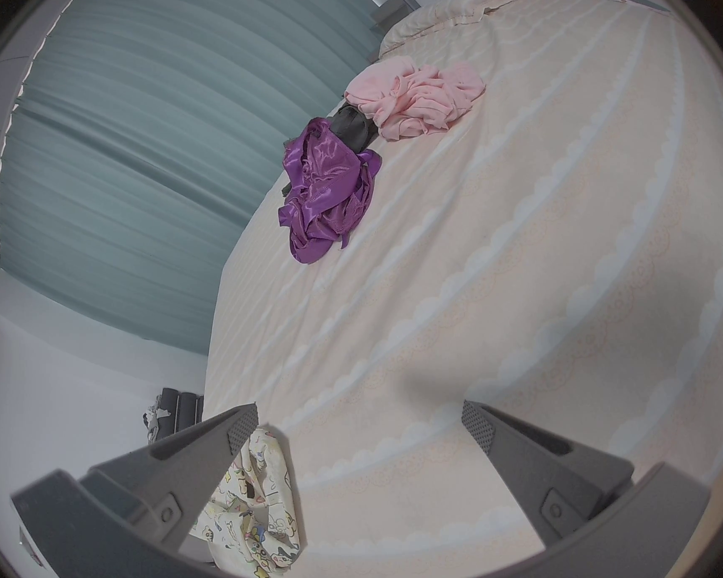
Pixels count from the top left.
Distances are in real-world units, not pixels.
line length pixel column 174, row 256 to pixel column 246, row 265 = 118.7 cm
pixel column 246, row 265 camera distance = 73.1 cm
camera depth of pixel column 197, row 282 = 153.4 cm
